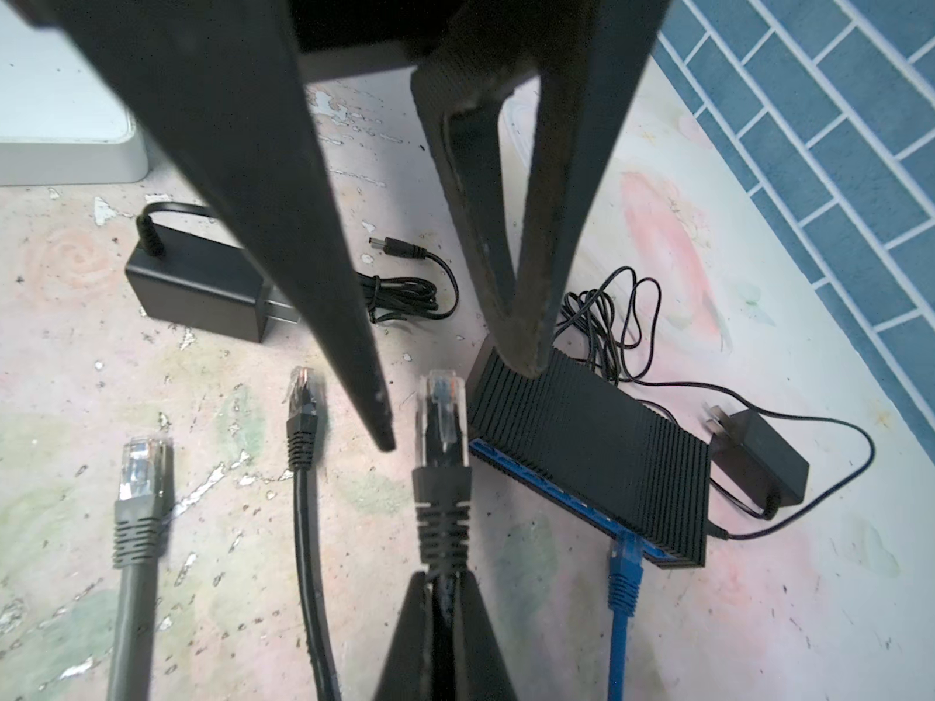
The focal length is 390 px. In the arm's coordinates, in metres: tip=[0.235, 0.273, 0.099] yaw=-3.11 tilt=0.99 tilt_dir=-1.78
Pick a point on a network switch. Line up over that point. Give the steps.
Network switch: pixel (589, 462)
Spot straight below the gripper: (364, 591)
Offset right in the image ≈ 0.105 m
Offset up in the image ≈ 0.054 m
Image right, in the arm's axes = (cos(yaw), sin(yaw)) = (cos(-3.11), sin(-3.11)) = (-1.000, -0.032)
Image up, in the arm's axes = (-sin(yaw), cos(yaw)) = (0.032, -1.000)
Move = offset right * image right + offset up * image up = 0.105 * (-1.000, -0.032) + 0.054 * (0.032, -1.000) = (-0.103, -0.057) m
New position = tip + move = (0.235, 0.273) + (-0.103, -0.057) = (0.132, 0.216) m
Distance to move = sqrt((-0.103)^2 + (-0.057)^2) = 0.118 m
Lined up before the move (within 0.02 m)? 0.118 >= 0.02, so no
